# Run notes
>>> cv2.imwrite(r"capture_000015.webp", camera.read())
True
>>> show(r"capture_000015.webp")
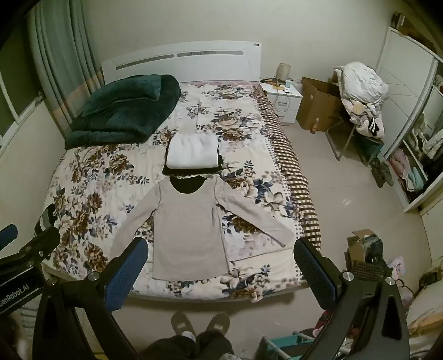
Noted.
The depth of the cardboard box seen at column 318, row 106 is 1656 mm.
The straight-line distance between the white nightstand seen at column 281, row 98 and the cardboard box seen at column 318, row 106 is 482 mm.
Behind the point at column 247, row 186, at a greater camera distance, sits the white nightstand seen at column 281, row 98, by 779 mm.
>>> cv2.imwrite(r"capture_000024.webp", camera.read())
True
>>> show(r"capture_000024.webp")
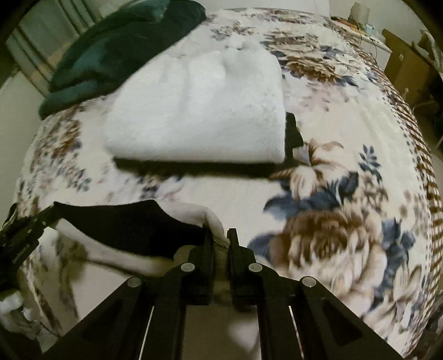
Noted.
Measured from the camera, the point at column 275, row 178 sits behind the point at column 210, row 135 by 44 mm.
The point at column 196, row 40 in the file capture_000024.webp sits 499 mm from the camera.
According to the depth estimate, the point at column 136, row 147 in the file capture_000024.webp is 197 mm from the camera.
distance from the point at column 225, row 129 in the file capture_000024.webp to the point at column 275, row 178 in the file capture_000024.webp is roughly 96 mm
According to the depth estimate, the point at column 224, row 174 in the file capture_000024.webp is 236 mm from the camera.
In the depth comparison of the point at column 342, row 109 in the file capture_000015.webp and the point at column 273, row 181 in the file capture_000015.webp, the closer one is the point at column 273, row 181 in the file capture_000015.webp.
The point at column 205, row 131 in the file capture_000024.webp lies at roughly 176 mm from the camera.
